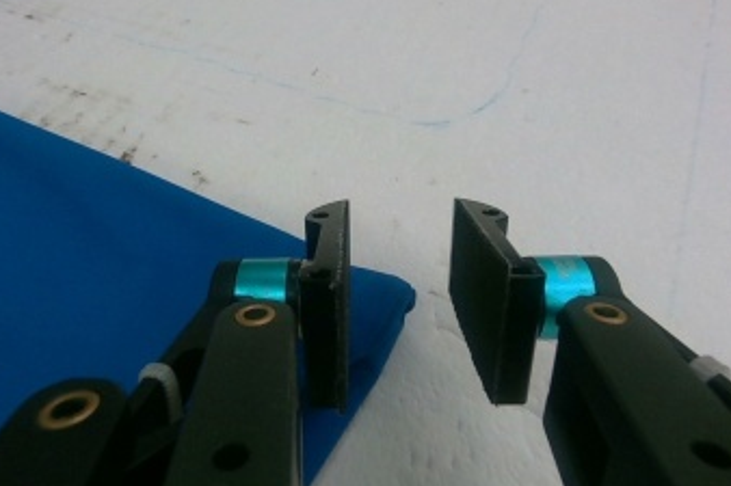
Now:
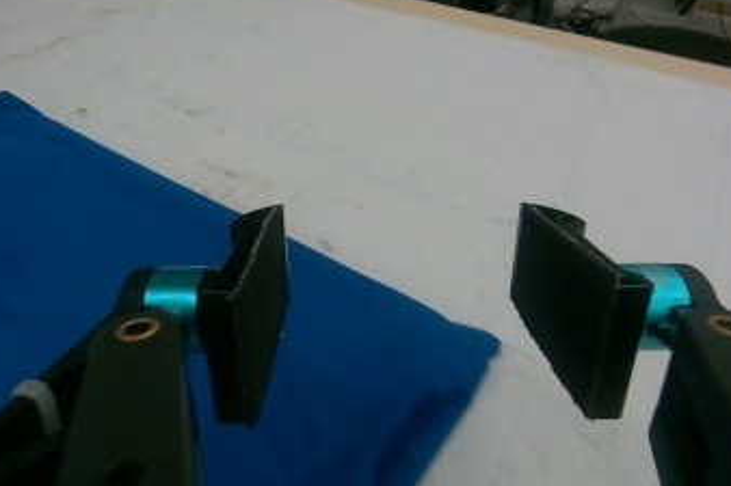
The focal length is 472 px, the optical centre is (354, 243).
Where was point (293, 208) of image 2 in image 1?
[157, 131]
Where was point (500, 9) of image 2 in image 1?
out of view
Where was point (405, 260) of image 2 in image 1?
[300, 187]
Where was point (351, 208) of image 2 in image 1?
[233, 124]
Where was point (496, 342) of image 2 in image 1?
[413, 294]
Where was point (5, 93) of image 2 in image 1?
out of view
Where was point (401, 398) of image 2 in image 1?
hidden
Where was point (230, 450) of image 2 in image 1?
hidden
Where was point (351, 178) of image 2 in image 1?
[235, 84]
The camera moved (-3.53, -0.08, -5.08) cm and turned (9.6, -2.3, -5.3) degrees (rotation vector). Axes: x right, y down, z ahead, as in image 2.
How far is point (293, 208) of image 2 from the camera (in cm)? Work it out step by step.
In image 1: (157, 131)
Lens distortion: small
Without the rotation = (157, 131) rotated by (-9.6, 2.3, 5.3) degrees = (191, 197)
Parallax in x = 191 - 293 = -102 px
Pixels from centre = 191 - 354 = -163 px
Depth = (focal length * move right - pixels from centre * move ahead) / parallax = (472 * (-3.53) - (-163) * (-5.08)) / (-102) = (-1666.16 - 828.04) / (-102) = -2494.2 / (-102) = 24.5 cm
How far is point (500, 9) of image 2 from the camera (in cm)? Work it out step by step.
In image 1: out of view, so can't triangulate
Depth by eye ≈ 152.7 cm
